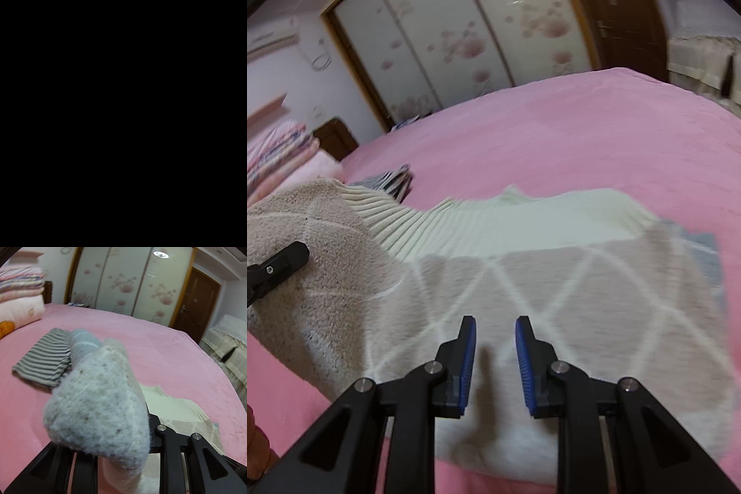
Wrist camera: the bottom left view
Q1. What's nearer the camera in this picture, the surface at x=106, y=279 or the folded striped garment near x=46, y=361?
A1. The folded striped garment near x=46, y=361

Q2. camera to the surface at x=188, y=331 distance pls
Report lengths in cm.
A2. Roughly 249.1 cm

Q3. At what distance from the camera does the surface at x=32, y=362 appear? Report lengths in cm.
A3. Roughly 29.3 cm

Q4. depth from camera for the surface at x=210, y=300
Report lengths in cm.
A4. Roughly 189.5 cm

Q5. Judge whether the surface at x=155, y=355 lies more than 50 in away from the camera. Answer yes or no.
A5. No

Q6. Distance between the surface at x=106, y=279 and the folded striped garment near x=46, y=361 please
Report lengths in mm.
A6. Roughly 2076 mm

